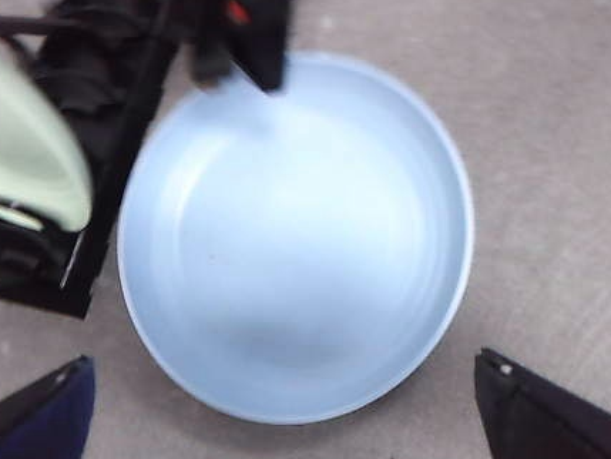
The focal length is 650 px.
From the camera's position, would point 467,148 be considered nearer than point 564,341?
No

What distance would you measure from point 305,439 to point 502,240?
146mm

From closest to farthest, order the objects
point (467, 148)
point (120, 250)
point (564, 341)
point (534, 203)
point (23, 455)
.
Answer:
point (23, 455)
point (564, 341)
point (534, 203)
point (467, 148)
point (120, 250)

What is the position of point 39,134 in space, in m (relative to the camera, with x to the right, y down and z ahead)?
(-0.136, -0.048, 0.327)

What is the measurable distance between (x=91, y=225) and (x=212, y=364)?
0.422 ft

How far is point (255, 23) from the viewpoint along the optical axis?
32.0cm

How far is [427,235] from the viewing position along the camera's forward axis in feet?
1.100

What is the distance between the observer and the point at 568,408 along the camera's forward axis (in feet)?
0.339

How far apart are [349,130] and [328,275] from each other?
84 mm

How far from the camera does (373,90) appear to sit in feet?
1.166

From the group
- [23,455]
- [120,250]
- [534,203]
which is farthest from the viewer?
[120,250]

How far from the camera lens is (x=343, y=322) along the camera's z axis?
0.347m

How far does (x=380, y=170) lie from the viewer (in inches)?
14.13

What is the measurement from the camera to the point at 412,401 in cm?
32.6

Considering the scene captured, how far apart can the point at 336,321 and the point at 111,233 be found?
0.179m

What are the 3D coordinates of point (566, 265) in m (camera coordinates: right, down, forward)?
(0.125, 0.018, 0.315)

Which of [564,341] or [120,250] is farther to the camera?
[120,250]

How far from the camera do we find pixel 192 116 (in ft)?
1.325

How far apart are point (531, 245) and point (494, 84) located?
92 mm

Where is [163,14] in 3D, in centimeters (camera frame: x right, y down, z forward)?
(-9.6, -14.5, 43.9)

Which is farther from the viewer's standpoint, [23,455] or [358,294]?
[358,294]

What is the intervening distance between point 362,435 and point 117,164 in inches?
9.37

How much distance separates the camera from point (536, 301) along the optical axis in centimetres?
31.7
